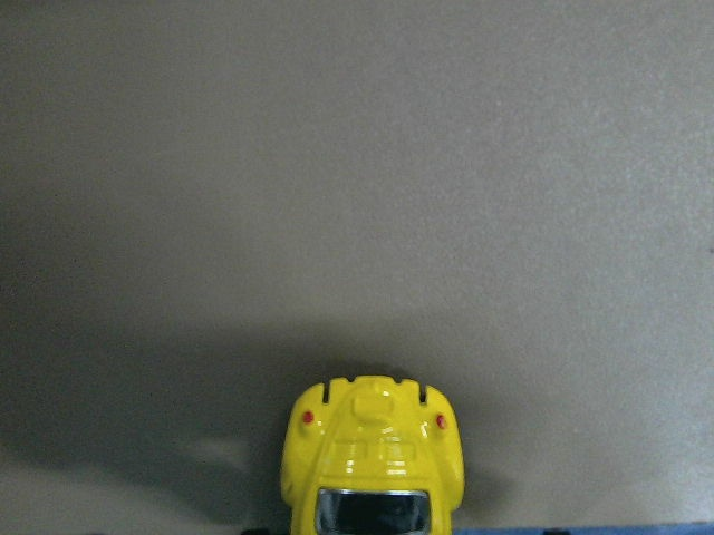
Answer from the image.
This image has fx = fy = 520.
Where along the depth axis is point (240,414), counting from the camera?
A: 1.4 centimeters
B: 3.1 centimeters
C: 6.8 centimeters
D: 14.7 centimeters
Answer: D
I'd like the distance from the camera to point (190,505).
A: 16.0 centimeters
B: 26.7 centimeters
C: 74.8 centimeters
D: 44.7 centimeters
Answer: A
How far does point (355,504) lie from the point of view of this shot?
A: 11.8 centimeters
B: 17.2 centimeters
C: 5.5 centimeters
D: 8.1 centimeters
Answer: A
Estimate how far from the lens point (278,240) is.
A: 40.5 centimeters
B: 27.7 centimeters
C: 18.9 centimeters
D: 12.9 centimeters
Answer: D
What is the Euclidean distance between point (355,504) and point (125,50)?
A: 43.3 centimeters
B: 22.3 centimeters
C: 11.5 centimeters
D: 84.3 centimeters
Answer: C
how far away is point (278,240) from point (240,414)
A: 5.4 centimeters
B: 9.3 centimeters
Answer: A
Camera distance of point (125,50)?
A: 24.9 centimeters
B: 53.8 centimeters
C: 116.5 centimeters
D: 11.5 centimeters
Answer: D
